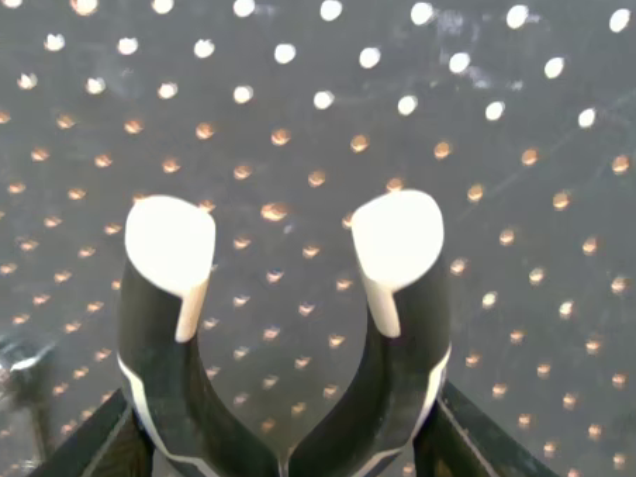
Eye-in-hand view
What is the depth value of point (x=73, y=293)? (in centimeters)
about 19.6 cm
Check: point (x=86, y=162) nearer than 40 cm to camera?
yes
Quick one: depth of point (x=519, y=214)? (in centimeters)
about 17.4 cm
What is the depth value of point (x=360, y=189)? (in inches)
about 6.9 in
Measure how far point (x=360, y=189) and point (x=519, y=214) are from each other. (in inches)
about 2.3 in
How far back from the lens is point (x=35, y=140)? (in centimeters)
about 17.1 cm
